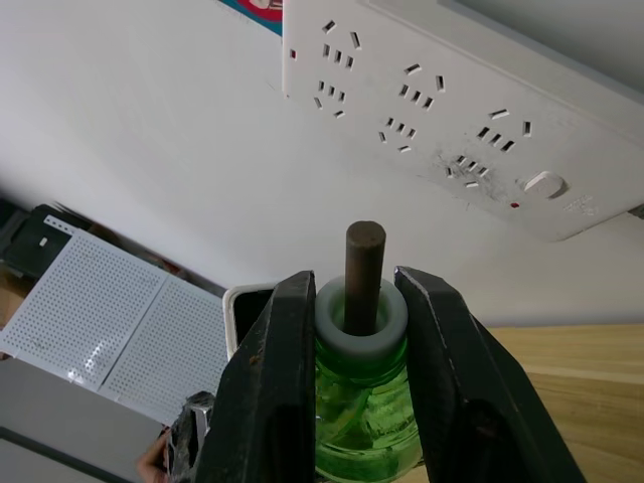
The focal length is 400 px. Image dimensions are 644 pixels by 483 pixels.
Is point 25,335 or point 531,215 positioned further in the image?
point 25,335

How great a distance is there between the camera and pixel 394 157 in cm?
23.2

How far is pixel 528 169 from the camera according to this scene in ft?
0.627

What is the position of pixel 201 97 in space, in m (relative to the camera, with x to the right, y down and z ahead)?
(-0.106, -0.125, 0.342)

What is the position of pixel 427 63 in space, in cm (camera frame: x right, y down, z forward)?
(4.5, -7.6, 16.8)

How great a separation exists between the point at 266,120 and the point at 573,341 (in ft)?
1.187

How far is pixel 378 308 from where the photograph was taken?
3.53 inches

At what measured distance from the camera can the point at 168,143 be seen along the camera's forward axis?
0.470 meters

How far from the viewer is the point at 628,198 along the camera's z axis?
0.177 meters

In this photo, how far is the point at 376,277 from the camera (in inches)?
3.17

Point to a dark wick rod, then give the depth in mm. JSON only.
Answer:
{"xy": [364, 262], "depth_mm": 78}

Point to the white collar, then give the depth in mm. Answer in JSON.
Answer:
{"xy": [362, 346], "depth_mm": 82}

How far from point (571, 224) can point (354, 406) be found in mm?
178

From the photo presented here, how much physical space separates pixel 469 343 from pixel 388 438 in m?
0.039

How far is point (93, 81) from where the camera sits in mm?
407

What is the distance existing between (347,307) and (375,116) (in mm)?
150

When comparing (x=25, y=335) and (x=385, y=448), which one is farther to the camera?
(x=25, y=335)

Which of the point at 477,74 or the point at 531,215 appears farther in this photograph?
the point at 531,215

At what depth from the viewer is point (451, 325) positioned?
0.072 m
